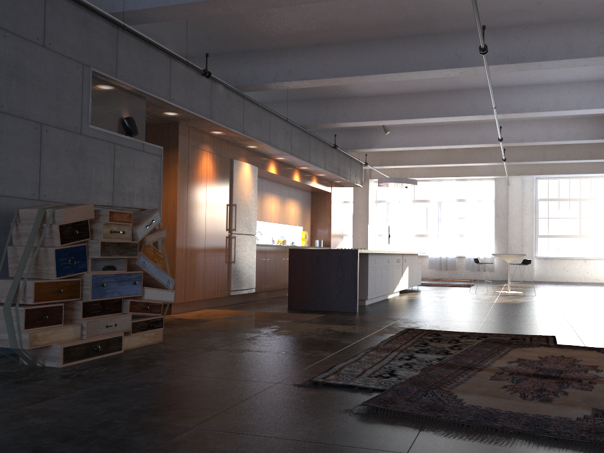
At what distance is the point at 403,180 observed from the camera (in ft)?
47.6

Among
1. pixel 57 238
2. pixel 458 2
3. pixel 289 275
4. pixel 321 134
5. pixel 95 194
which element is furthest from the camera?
pixel 321 134

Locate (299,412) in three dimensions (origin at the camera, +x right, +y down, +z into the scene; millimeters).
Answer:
(-12, 1044, 3296)

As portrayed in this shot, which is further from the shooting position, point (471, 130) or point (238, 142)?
point (471, 130)

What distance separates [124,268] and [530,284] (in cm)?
1549

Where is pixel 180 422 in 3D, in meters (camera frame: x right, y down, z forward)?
(-0.63, 1.02, 3.11)

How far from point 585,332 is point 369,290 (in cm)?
398

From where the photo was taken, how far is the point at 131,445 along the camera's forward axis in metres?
2.74

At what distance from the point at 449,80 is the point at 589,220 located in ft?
42.4

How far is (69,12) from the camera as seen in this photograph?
5.80 m

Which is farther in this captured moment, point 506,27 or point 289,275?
point 289,275

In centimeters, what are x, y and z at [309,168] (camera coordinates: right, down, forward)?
(17, -125, 1280)

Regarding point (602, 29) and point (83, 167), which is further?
point (602, 29)

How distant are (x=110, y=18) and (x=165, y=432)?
470 centimetres

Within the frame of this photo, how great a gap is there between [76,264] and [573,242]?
19.5 meters

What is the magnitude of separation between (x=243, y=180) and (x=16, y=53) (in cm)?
525

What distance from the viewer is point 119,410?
10.9 ft

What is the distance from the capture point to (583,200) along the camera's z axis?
2058 cm

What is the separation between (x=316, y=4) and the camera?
736 cm

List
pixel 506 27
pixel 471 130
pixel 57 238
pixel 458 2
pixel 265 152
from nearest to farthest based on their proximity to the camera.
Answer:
pixel 57 238 < pixel 458 2 < pixel 506 27 < pixel 265 152 < pixel 471 130

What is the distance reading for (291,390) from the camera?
3840 mm

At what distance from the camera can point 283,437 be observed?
9.36ft

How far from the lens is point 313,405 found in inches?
136
